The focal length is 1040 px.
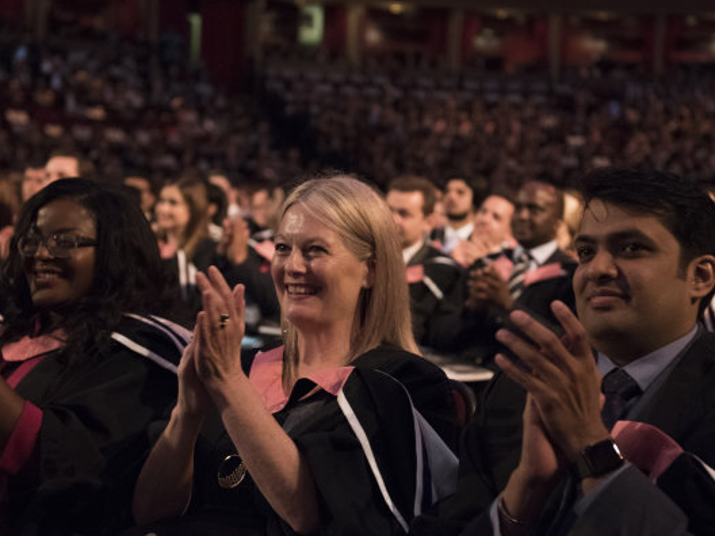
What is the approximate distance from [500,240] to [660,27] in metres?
29.6

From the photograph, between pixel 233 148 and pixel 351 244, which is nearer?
pixel 351 244

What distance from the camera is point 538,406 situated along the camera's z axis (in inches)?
66.5

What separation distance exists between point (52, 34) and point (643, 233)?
3057 centimetres

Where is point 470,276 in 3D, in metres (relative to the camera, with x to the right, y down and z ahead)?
(0.57, 0.04, 5.18)

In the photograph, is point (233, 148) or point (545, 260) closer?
point (545, 260)

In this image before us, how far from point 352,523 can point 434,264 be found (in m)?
4.08

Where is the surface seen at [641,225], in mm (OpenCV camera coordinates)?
(576, -87, 2097)

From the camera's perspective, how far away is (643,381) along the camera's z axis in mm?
2069

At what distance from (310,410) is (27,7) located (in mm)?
30592

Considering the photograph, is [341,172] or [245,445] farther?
[341,172]

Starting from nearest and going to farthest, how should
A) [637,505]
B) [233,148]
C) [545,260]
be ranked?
[637,505] → [545,260] → [233,148]

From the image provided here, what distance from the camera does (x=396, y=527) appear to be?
2185 mm

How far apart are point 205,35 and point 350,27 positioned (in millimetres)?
5142

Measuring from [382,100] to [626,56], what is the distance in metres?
12.7

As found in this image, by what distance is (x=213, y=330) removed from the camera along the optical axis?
208 cm

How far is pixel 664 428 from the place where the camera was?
6.30 feet

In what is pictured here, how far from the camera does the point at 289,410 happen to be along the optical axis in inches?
97.7

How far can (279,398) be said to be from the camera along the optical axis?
2617 millimetres

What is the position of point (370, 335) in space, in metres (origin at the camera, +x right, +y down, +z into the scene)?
(0.03, 0.17, 2.65)

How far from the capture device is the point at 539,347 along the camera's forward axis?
1701mm

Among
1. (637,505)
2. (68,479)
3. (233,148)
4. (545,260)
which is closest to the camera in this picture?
(637,505)

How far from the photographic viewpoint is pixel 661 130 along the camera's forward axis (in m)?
25.4
